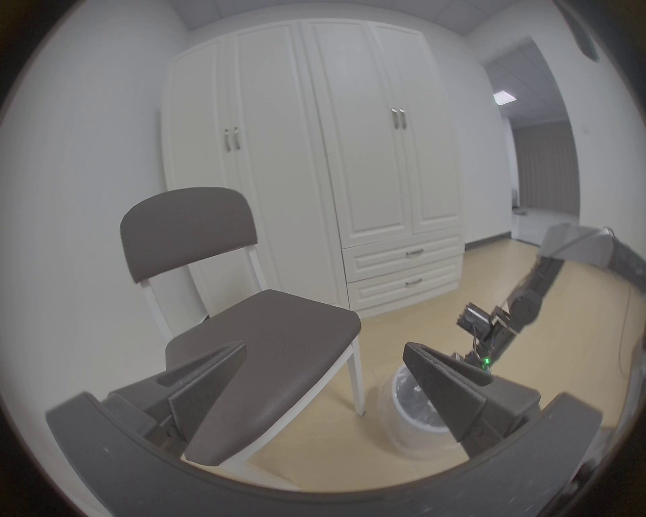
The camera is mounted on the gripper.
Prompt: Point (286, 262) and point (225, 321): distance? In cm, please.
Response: 45.8 centimeters

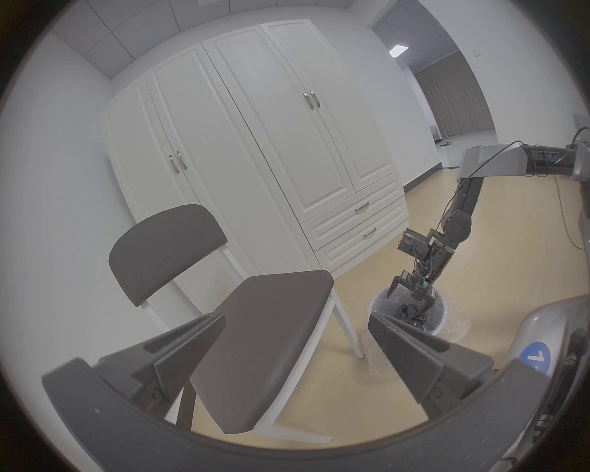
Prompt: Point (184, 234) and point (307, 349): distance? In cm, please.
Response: 48.6 centimeters

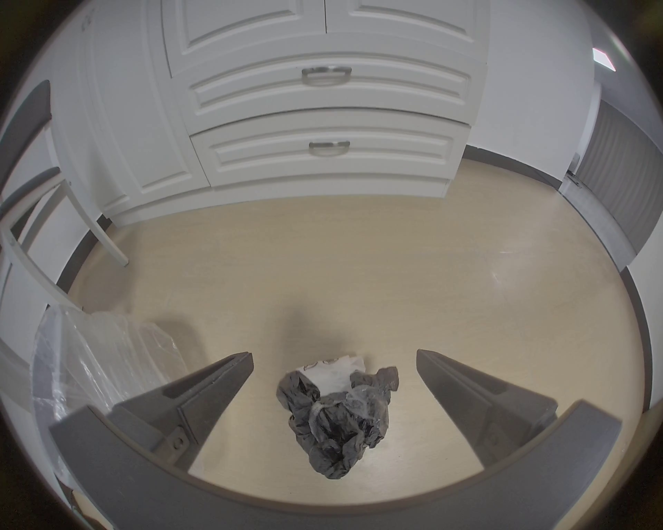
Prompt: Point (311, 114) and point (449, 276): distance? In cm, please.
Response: 49.4 centimeters

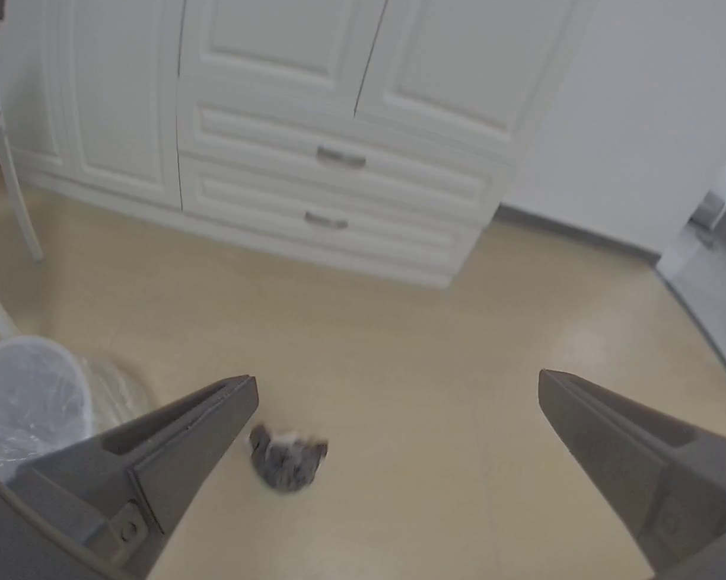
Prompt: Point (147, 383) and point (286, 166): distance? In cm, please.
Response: 53.8 centimeters

